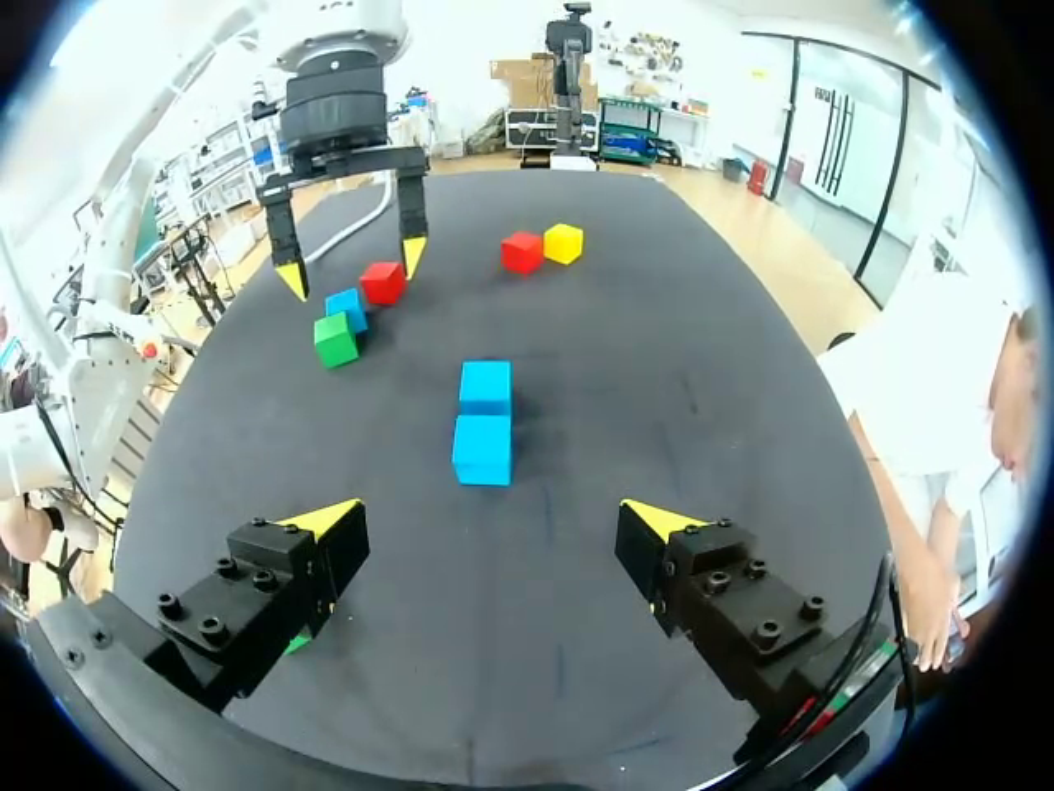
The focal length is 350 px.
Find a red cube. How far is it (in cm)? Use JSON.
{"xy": [382, 280], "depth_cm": 29.6}
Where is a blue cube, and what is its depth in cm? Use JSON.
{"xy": [481, 460], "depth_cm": 17.5}
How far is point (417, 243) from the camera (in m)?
0.257
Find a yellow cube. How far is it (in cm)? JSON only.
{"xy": [565, 239], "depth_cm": 32.7}
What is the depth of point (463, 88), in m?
2.765
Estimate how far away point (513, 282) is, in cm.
32.3
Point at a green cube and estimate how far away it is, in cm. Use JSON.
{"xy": [335, 338], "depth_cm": 24.6}
